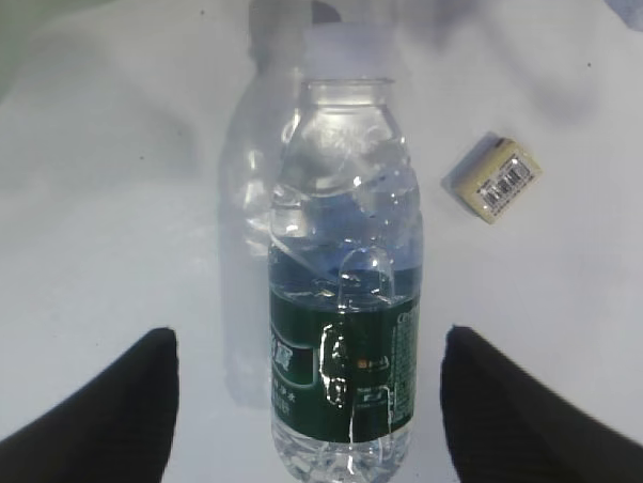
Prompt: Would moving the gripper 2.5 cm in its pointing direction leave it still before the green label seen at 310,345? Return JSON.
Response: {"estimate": true}

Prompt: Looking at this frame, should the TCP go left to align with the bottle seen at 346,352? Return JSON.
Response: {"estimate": false}

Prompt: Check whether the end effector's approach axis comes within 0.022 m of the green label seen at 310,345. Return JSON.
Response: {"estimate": false}

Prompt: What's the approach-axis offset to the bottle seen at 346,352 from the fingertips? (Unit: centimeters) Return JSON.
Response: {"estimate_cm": 5.8}

